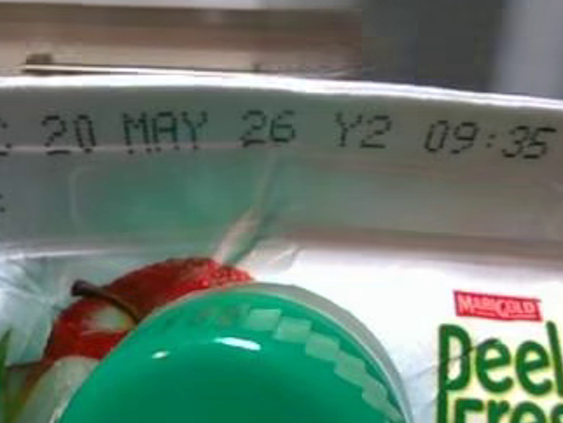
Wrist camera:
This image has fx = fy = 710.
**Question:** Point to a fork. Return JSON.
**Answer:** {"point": null}

**Question:** I want to know how far the spot at [378, 193] is from the camera. [meters] Return JSON.
**Answer:** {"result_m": 0.071}

